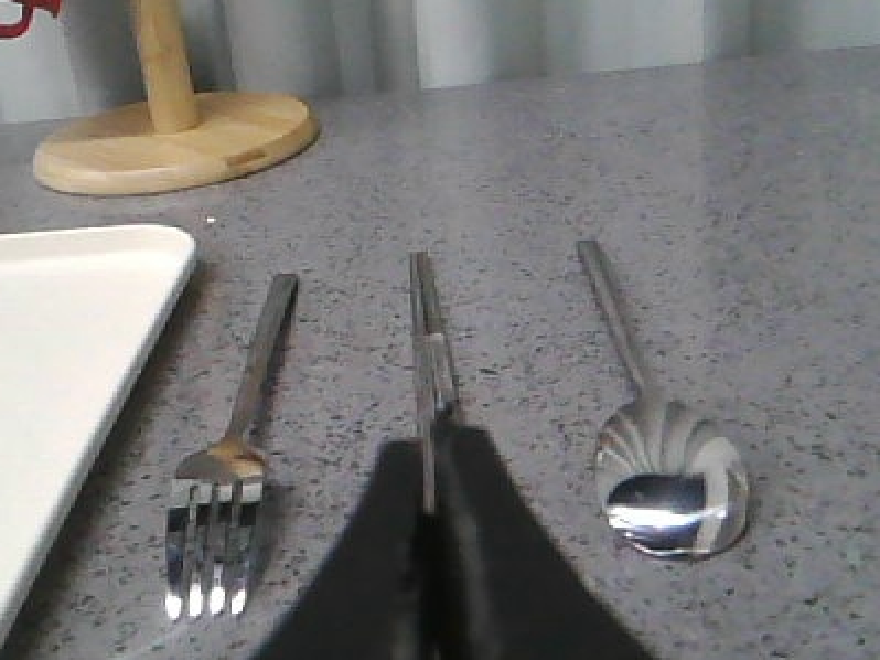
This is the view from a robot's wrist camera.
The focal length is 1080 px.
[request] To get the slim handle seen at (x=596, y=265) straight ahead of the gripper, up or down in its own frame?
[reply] For pointing at the slim handle seen at (x=596, y=265), the required vertical shift in the gripper's frame is down.
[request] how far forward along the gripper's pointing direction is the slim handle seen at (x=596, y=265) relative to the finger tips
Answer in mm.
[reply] The slim handle seen at (x=596, y=265) is 269 millimeters ahead.
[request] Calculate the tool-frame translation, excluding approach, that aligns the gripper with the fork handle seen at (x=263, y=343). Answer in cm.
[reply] Aligning the claw with the fork handle seen at (x=263, y=343) in the end effector's frame takes 5.6 centimeters to the left and 9.7 centimeters down.
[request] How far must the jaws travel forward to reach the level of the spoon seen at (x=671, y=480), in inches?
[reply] Roughly 5.1 inches ahead of the tips.
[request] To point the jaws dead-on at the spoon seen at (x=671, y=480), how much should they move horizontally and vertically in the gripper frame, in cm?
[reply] To line the gripper up with the spoon seen at (x=671, y=480) in its own frame, it should move 5.8 centimeters to the right and 8.3 centimeters down.
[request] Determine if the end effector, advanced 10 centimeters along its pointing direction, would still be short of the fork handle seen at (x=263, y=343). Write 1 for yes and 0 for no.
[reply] 1
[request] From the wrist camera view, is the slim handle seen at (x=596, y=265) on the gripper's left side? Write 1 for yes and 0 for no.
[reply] 0
